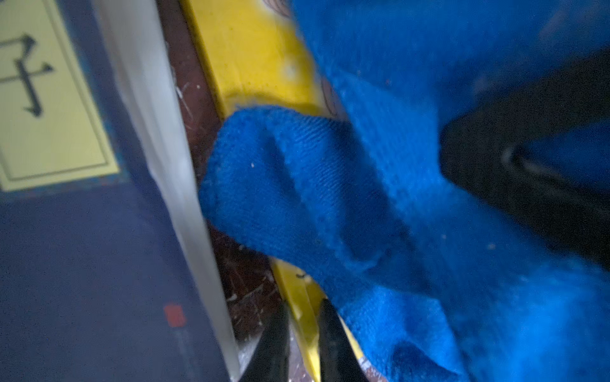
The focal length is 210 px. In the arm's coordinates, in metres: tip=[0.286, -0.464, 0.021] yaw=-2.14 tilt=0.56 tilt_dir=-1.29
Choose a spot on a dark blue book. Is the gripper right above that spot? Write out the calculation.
Dark blue book: pixel (83, 247)
Going straight down, the gripper lands at: (303, 310)
Error right in the image ≈ -0.073 m
Error up in the image ≈ 0.035 m
Image right, in the arm's axes = (cos(yaw), sin(yaw)) = (cos(-2.14), sin(-2.14)) = (-0.539, -0.842)
Image up, in the arm's axes = (-sin(yaw), cos(yaw)) = (0.842, -0.539)
Move = error right · image right + error up · image up = -0.073 · (-0.539, -0.842) + 0.035 · (0.842, -0.539) = (0.069, 0.043) m
New position = tip + move = (0.286, -0.464) + (0.069, 0.043) = (0.355, -0.421) m
Length of the move = √(0.069² + 0.043²) = 0.081 m
Lined up (within 0.02 m)? 0.081 ≥ 0.02, so no
